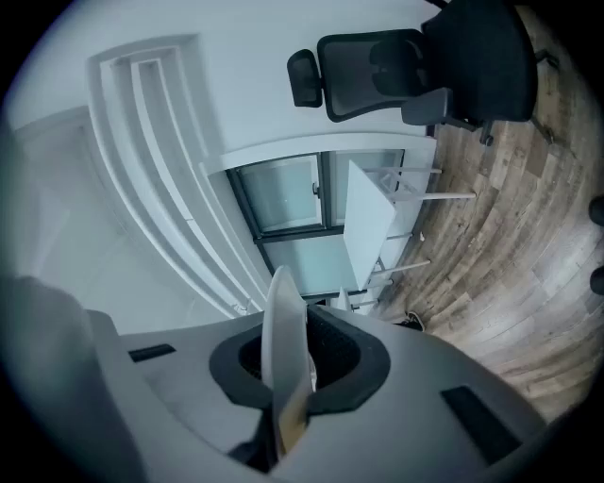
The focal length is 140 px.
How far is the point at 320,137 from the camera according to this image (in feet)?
2.596

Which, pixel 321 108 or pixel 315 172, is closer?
pixel 321 108

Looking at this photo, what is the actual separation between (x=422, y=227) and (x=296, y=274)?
182.8cm

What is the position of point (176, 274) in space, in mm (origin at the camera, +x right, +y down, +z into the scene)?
(-1856, 533, 1637)

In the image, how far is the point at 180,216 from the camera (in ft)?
2.818

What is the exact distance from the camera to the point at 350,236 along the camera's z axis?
1.187 m

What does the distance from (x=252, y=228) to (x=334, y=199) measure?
37.95 inches

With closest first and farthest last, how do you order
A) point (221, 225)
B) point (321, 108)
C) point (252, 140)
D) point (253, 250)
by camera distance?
point (321, 108)
point (252, 140)
point (221, 225)
point (253, 250)

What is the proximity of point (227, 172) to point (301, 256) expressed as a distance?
4.459 ft

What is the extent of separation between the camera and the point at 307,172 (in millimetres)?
1249

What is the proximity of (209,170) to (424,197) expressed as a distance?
1344 millimetres

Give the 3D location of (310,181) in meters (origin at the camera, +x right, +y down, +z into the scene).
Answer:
(0.062, -0.545, 1.312)

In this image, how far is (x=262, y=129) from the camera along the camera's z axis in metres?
0.761

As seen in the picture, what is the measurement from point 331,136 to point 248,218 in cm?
112.4

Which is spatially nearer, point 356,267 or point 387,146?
point 387,146

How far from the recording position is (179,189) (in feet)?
2.824

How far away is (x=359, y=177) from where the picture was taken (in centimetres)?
78.5

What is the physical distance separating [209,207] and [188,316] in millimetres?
1869

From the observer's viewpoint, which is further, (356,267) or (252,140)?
(356,267)

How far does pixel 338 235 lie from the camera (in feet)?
5.702

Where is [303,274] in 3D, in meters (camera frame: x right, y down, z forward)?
(-0.003, 0.596, 2.279)

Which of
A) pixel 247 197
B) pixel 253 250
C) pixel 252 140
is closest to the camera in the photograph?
pixel 252 140

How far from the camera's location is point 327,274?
2.292 m
